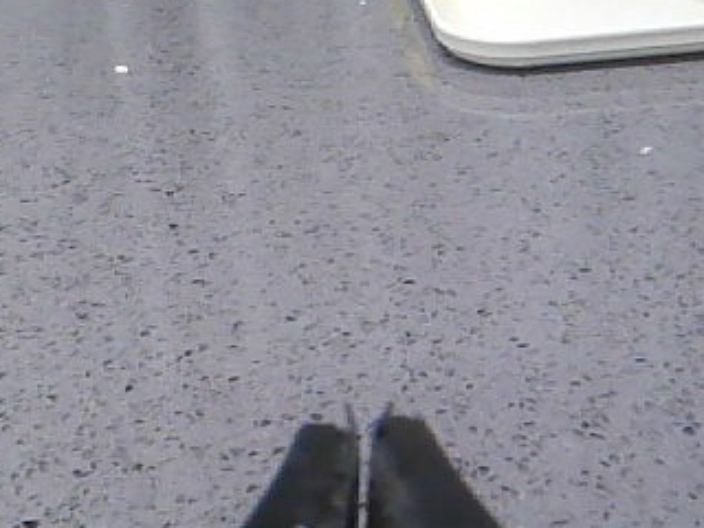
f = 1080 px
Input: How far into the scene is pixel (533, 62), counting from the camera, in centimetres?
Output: 40.4 centimetres.
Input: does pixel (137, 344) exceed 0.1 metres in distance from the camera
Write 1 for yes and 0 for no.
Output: 1
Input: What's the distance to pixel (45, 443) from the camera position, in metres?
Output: 0.231 metres.
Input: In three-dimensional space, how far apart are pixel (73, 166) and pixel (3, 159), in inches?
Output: 1.1 inches.
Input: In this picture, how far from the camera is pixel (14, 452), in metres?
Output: 0.230 metres.
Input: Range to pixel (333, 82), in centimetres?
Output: 40.8 centimetres.
